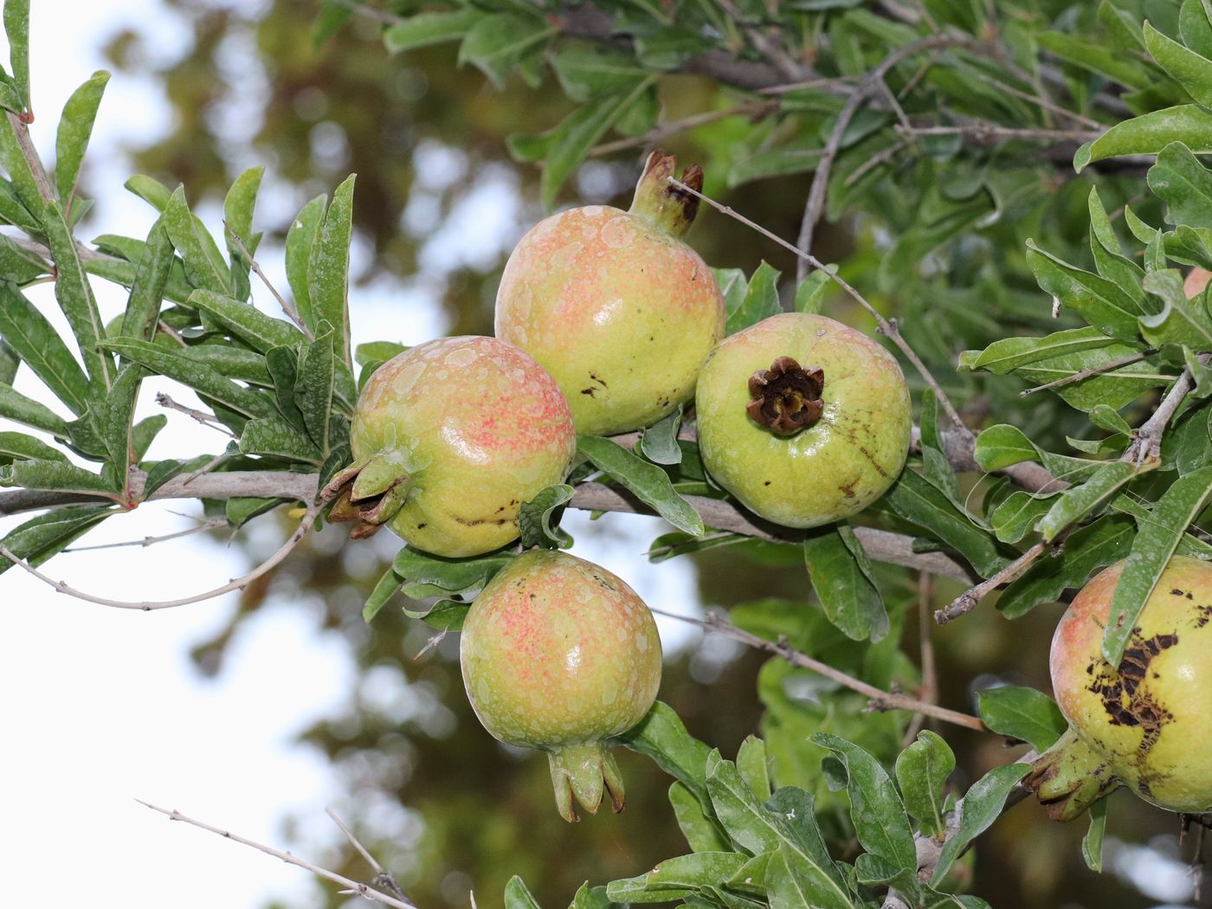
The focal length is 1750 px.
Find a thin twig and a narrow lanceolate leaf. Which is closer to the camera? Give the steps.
Thin twig: pixel (829, 670), depth ≈ 62.5 cm
Narrow lanceolate leaf: pixel (76, 296), depth ≈ 54.5 cm
Compare the depths: 54.5 < 62.5
Closer to the camera: narrow lanceolate leaf
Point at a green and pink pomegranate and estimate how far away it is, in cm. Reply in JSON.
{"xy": [617, 305], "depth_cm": 54.5}
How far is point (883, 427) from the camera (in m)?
0.542
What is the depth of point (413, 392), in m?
0.523
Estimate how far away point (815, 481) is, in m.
0.540
